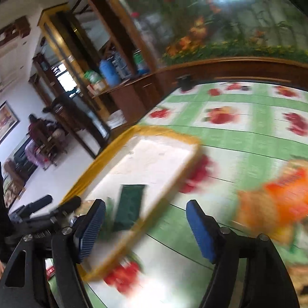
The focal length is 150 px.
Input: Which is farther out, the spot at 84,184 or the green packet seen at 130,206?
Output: spot at 84,184
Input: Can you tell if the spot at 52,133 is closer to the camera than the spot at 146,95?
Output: Nope.
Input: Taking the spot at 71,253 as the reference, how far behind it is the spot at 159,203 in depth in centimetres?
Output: 13.3
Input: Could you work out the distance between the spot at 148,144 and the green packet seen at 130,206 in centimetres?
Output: 15.8
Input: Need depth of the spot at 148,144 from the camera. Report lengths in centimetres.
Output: 34.5
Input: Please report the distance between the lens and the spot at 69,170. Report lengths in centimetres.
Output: 213.9
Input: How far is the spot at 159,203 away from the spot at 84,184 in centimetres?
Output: 19.3
